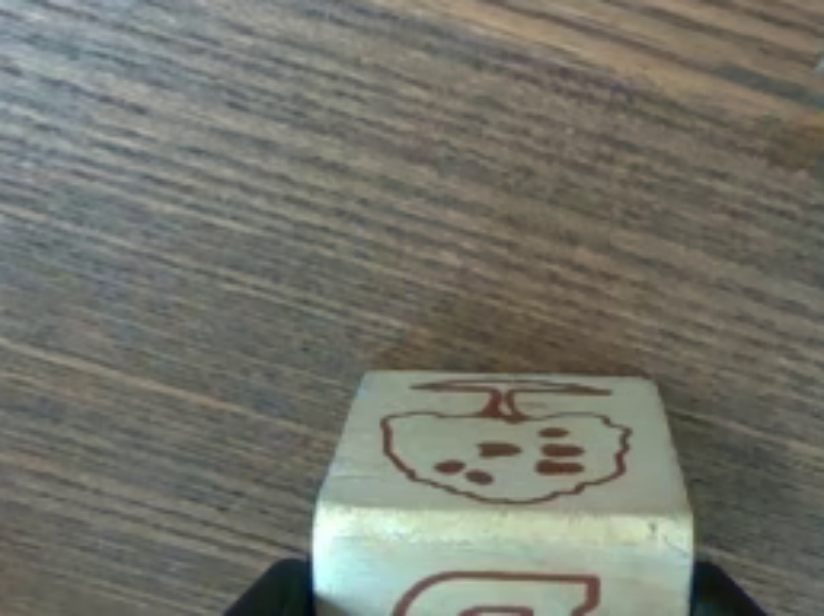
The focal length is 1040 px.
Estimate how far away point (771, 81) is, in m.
0.100
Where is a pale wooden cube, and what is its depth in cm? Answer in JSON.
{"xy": [503, 518], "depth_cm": 8.2}
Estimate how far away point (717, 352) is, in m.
0.108
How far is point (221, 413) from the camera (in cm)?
11.1
